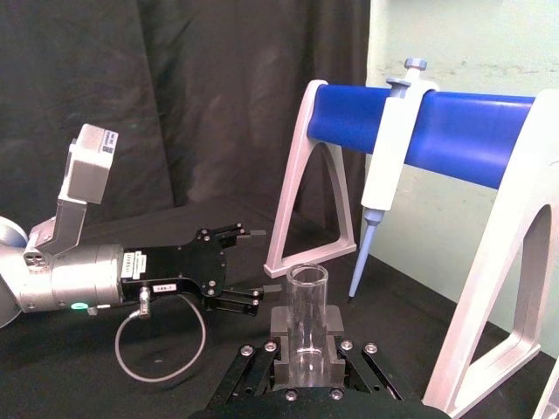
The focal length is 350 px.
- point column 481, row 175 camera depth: 269 millimetres
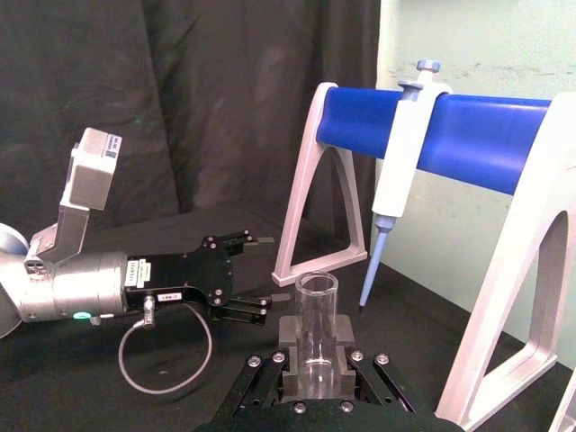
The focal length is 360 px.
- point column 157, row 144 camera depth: 689 millimetres
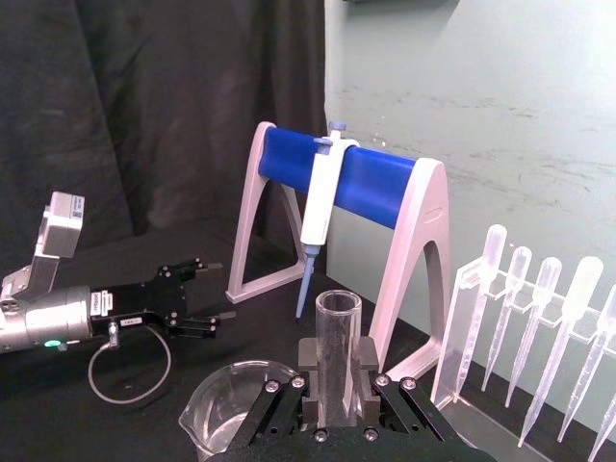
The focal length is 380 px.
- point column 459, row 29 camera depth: 667 millimetres
